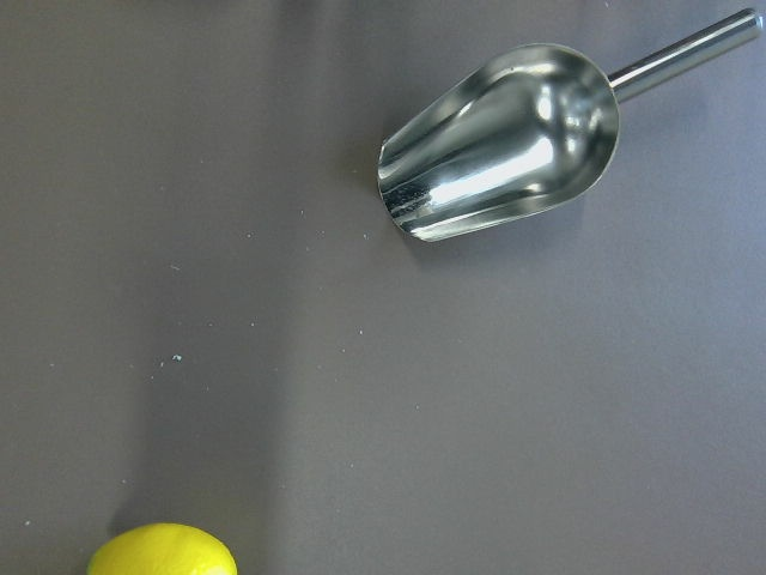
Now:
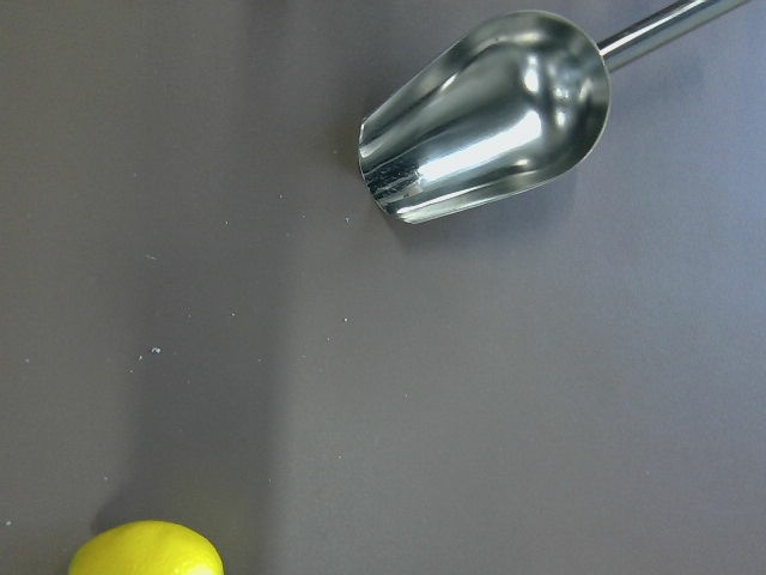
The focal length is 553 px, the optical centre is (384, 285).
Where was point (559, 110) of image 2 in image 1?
[570, 138]
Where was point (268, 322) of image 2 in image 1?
[286, 333]
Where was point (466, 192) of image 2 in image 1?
[477, 213]
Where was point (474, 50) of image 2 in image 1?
[490, 80]
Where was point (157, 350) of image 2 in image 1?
[178, 357]
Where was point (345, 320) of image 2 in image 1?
[360, 333]
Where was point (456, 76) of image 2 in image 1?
[472, 103]
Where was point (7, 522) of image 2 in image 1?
[26, 522]
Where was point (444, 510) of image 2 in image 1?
[451, 520]
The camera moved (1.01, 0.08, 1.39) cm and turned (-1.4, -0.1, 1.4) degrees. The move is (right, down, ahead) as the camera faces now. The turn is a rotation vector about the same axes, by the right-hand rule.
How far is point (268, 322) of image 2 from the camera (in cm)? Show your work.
Same point in image 1: (286, 333)
Lens distortion: small
Corrected for the turn = (286, 333) rotated by (1.4, 0.1, -1.4) degrees = (288, 322)
Shift in x = 288 − 268 = 20 px
Pixels from centre = 288 − 384 = -96 px
Depth = (focal length × move right − pixels from centre × move ahead) / shift = (553 × 1.01 − (-96) × 1.39) / 20 = (558.53 − (-133.44)) / 20 = 691.97 / 20 = 34.6 cm
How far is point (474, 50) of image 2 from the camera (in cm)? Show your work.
Same point in image 1: (490, 80)
Lens distortion: small
Corrected for the turn = (490, 80) rotated by (1.4, 0.1, -1.4) degrees = (487, 62)
Shift in x = 487 − 474 = 13 px
Pixels from centre = 487 − 384 = 103 px
Depth = (focal length × move right − pixels from centre × move ahead) / shift = (553 × 1.01 − 103 × 1.39) / 13 = (558.53 − 143.17) / 13 = 415.36 / 13 = 32.0 cm
